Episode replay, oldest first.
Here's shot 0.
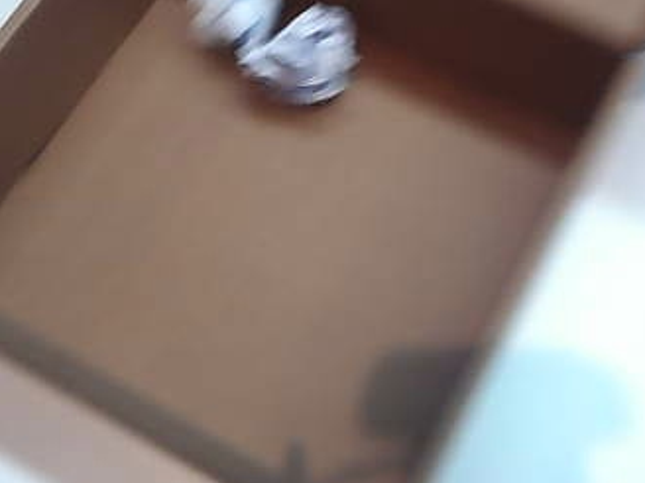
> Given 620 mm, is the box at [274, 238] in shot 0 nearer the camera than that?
yep
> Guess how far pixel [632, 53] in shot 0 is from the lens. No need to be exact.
Depth: 304 mm.
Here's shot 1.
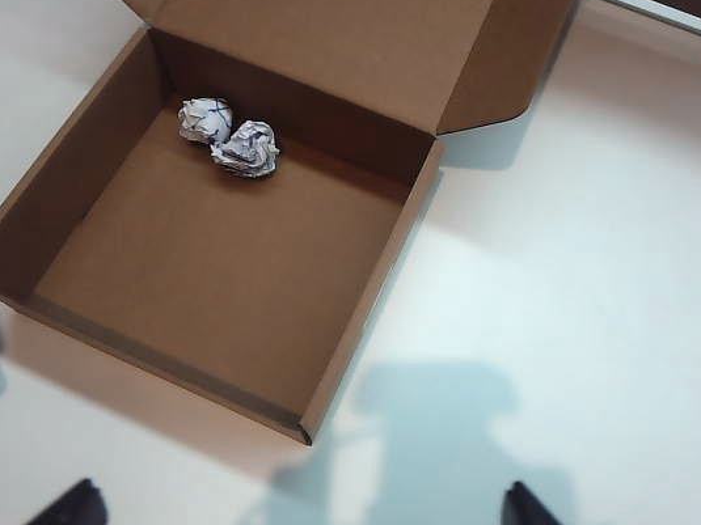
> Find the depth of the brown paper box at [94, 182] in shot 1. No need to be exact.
Looks like 393 mm.
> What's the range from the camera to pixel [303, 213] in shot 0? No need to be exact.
Looks like 349 mm.
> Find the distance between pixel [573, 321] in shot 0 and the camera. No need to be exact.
Looks like 332 mm.
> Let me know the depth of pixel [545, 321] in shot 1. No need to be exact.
372 mm.
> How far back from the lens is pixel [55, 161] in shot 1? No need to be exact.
Pixel [55, 161] in shot 1 sits about 354 mm away.
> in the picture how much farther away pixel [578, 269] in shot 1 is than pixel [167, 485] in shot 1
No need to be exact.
53 mm, approximately.
